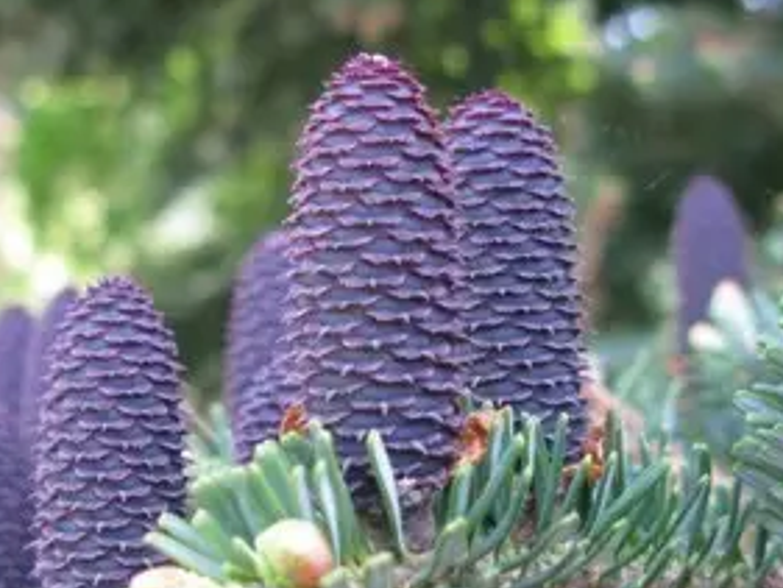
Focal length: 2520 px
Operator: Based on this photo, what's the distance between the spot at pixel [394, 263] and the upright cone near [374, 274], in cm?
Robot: 0.3 cm
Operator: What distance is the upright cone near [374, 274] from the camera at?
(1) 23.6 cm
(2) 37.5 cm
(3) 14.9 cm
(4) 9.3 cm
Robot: 2
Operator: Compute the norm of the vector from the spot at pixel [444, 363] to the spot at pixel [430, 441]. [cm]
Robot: 1.2 cm
